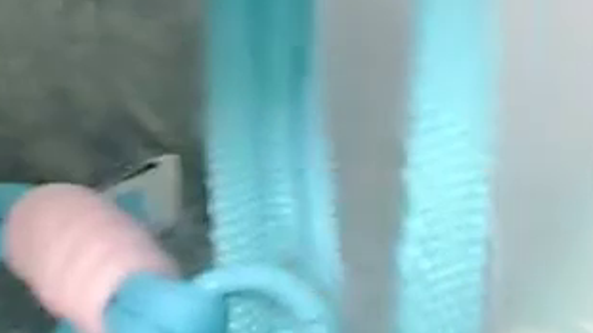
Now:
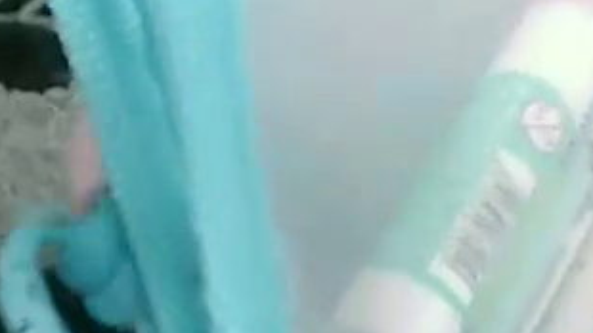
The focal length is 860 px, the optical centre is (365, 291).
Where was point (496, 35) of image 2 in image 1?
out of view
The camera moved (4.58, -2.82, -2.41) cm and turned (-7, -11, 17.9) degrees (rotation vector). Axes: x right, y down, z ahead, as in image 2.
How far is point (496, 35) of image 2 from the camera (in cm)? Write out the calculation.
Match in image 1: out of view, so can't triangulate
Estimated depth ≈ 20.2 cm
